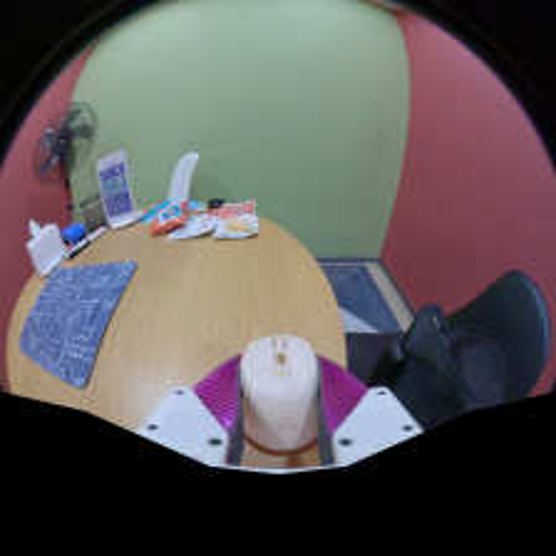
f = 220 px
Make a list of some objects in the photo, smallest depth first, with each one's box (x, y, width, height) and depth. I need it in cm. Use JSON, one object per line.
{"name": "white sign stand", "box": [97, 149, 47, 79], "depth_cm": 36.4}
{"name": "orange snack packet", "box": [149, 201, 40, 35], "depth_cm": 41.8}
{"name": "white and red snack packet", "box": [213, 199, 45, 39], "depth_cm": 44.8}
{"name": "white curved plastic object", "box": [169, 154, 30, 47], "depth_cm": 82.8}

